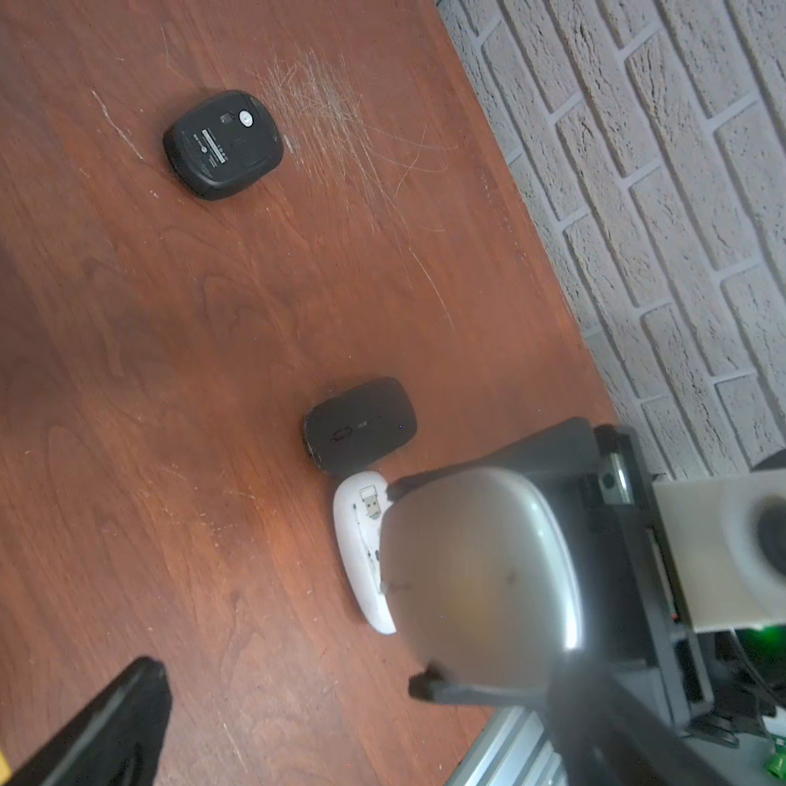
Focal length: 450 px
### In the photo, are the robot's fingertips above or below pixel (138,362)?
Below.

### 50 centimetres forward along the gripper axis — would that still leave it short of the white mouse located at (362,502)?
No.

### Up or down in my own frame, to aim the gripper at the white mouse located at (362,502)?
Down.

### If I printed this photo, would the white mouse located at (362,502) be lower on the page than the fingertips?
No.

